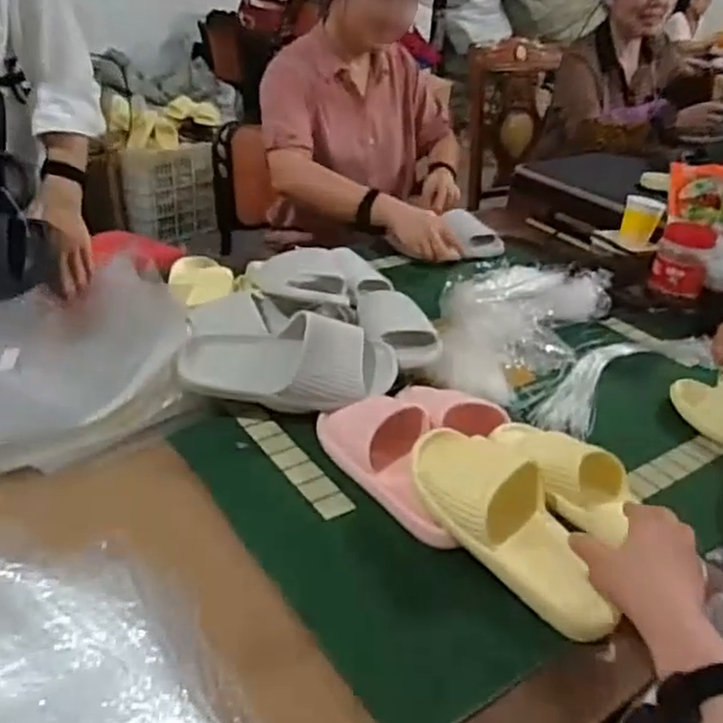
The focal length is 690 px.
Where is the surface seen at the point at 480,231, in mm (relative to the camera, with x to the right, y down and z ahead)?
(251, -274, 1450)

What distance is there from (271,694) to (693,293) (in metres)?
1.097

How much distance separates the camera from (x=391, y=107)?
5.532ft

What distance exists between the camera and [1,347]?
917mm

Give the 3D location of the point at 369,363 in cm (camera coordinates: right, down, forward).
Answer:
(1.0, 0.2, 89.2)

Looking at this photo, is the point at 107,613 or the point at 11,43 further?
the point at 11,43

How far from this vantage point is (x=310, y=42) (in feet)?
4.980

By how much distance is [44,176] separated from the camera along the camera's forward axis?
3.649ft

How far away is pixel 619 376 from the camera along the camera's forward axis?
1052 millimetres

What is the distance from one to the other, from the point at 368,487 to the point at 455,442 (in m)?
0.109

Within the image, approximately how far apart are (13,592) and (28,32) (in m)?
0.875

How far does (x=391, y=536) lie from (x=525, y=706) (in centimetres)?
19.9

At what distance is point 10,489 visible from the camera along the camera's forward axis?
0.728 metres

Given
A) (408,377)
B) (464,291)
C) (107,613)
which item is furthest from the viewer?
(464,291)

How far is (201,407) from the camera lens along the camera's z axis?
87.6cm

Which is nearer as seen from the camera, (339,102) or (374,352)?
(374,352)

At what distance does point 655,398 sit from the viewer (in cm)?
100.6

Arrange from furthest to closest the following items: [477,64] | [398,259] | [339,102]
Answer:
[477,64] → [339,102] → [398,259]

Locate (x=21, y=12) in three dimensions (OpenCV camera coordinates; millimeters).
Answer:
(-521, -535, 1051)

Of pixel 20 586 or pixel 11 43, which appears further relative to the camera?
pixel 11 43

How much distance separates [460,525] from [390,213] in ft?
2.640

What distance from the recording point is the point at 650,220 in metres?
1.409

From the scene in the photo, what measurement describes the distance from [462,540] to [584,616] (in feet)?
0.419
